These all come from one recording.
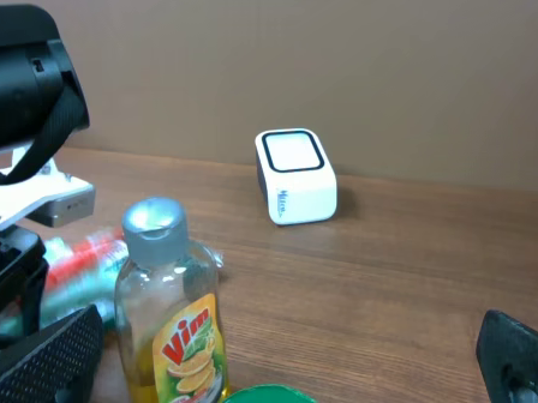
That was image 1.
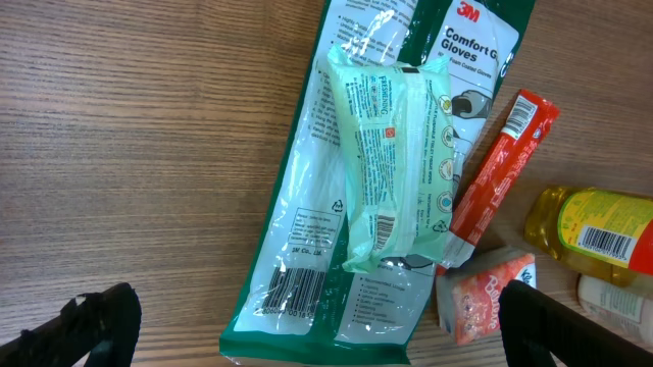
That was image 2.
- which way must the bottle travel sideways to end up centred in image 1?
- Right
